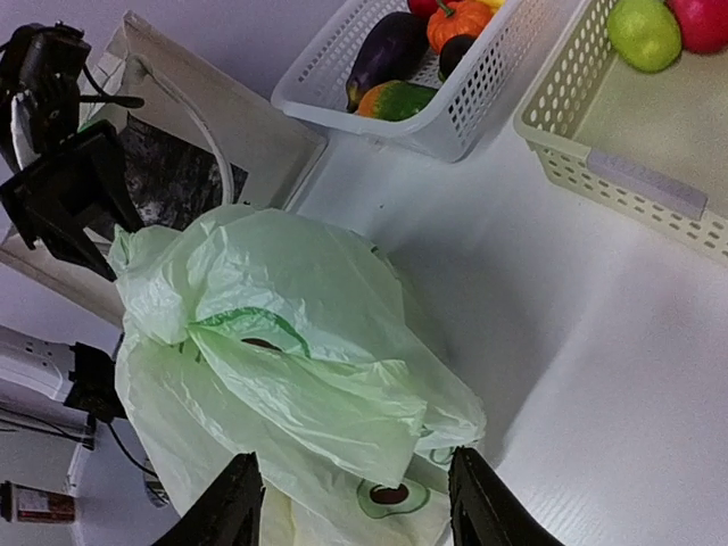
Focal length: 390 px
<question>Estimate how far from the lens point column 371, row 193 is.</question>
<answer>0.424 m.</answer>
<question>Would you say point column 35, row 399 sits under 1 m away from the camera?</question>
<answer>Yep.</answer>
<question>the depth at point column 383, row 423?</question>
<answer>0.149 m.</answer>
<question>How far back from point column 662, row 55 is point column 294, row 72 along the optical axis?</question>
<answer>0.206 m.</answer>
